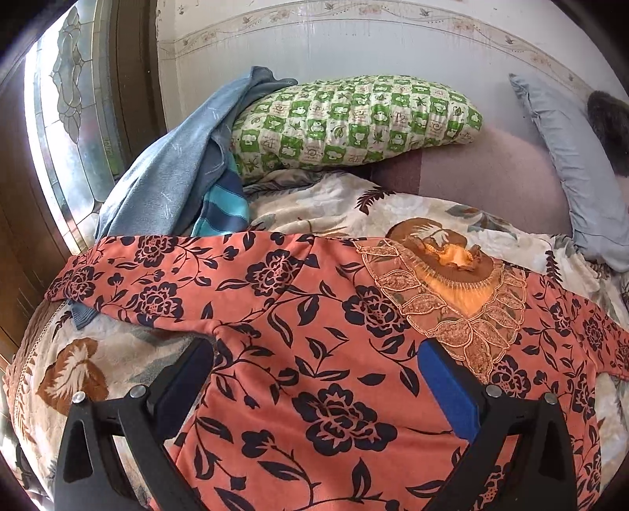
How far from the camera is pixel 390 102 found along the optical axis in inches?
13.53

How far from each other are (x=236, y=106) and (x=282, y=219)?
0.863 feet

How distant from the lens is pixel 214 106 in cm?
35.7

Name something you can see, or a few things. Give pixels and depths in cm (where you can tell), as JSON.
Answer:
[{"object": "grey pillow", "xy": [570, 169]}, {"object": "blue cloth", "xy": [169, 177], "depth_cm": 33.3}, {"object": "glass door", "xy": [71, 118]}, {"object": "green checked pillow", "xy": [354, 122], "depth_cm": 35.9}, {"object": "leaf-patterned blanket", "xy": [102, 354]}]

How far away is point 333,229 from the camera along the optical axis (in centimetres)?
36.5

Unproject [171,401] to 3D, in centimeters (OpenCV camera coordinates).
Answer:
(-5.1, 4.7, 6.7)

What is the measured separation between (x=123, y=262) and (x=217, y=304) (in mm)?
184

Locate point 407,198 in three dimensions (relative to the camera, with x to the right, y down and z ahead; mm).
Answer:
(182, -140, 431)

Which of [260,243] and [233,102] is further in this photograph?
[233,102]

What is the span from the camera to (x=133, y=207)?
31.6 cm

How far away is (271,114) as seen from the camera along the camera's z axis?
380mm

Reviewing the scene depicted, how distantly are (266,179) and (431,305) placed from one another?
36.2 centimetres

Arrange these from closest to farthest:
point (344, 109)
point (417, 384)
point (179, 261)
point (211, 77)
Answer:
1. point (417, 384)
2. point (179, 261)
3. point (344, 109)
4. point (211, 77)

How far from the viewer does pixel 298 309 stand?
0.24 m

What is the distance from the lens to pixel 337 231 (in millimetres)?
358

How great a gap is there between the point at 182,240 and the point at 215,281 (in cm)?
10.8

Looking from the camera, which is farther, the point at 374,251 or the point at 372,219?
the point at 372,219

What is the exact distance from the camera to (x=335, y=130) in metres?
0.37
